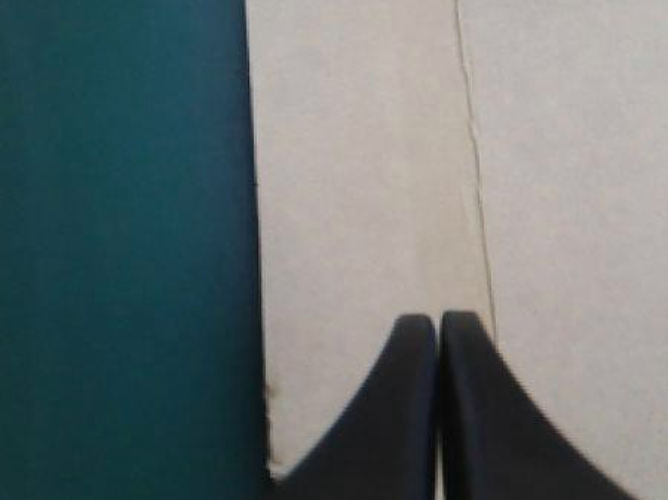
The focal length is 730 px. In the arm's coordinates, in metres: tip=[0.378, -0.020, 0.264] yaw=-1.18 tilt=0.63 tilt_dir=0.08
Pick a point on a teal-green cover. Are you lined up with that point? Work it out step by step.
Teal-green cover: at (115, 426)
Spot straight below the gripper: (340, 358)
Error right in the image ≈ -0.083 m
Error up in the image ≈ -0.022 m
Image right, in the arm's axes = (cos(yaw), sin(yaw)) = (cos(-1.18), sin(-1.18)) = (0.381, -0.925)
Image up, in the arm's axes = (-sin(yaw), cos(yaw)) = (0.925, 0.381)
Move = error right × image right + error up × image up = -0.083 × (0.381, -0.925) + (-0.022) × (0.925, 0.381) = (-0.052, 0.068) m
New position = tip + move = (0.378, -0.020) + (-0.052, 0.068) = (0.326, 0.048) m
Distance to move = √((-0.052)² + 0.068²) = 0.086 m
Lined up (within 0.02 m)? 0.086 ≥ 0.02, so no
